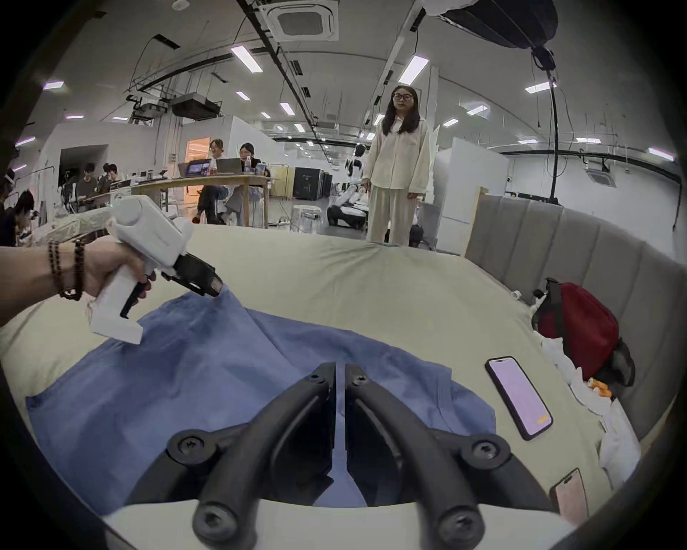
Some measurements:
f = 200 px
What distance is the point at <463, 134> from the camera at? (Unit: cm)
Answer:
516.7 centimetres.
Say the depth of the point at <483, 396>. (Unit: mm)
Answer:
212 millimetres.
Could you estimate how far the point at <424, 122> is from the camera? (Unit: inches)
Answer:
43.7 inches.
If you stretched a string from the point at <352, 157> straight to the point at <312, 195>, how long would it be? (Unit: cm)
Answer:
433.9 centimetres.
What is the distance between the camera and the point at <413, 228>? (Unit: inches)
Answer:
104.3 inches.
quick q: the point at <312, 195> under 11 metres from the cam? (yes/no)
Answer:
Yes.
